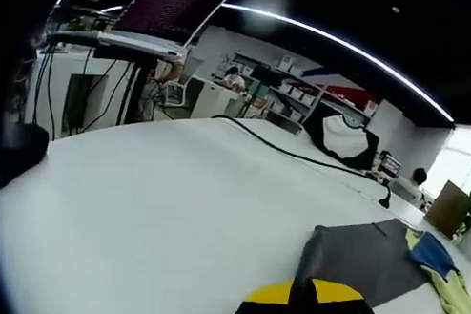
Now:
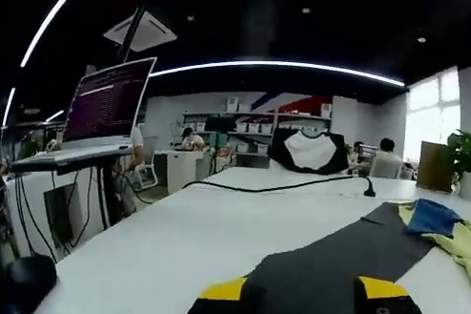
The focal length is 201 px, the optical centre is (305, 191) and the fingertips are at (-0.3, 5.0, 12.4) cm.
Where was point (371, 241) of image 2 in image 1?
[376, 250]
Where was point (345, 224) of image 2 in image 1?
[357, 223]
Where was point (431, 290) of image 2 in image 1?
out of view
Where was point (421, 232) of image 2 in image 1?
[421, 263]
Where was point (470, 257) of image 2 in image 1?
[457, 307]
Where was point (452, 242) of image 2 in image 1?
[445, 286]
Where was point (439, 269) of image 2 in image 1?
[426, 306]
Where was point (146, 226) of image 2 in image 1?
[158, 138]
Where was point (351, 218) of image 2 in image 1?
[363, 218]
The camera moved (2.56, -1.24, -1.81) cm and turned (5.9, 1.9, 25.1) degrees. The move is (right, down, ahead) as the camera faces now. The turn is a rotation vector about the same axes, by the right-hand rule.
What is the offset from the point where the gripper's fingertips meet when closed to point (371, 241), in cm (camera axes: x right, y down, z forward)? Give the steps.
Same point in image 1: (376, 250)
Lens distortion: too large to triangulate
Estimated depth: about 26.7 cm
Right of the camera: about 9.3 cm
Down from the camera: about 7.1 cm
From the fingertips = (right, down, depth) - fingertips = (9.3, 7.1, 26.7) - (-0.3, 5.0, 12.4) = (9.6, 2.1, 14.3) cm
Between the fingers? no
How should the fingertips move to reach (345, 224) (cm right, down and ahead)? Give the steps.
Same point in image 1: (357, 223)
Lens distortion: small
Corrected for the turn = (357, 223) rotated by (-5.9, -1.9, -25.1) degrees = (364, 220)
Shift in x = 364 - 345 = 19 px
Pixels from centre = 364 - 305 = 59 px
Depth = (focal length * move right - pixels from centre * move ahead) / shift = (201 * 2.56 - 59 * (-1.81)) / 19 = (514.56 - (-106.79)) / 19 = 621.35 / 19 = 32.7 cm
Right of the camera: about 6.7 cm
Down from the camera: about 5.5 cm
From the fingertips = (right, down, depth) - fingertips = (6.7, 5.5, 32.7) - (-0.3, 5.0, 12.4) = (7.0, 0.5, 20.3) cm
Between the fingers? no
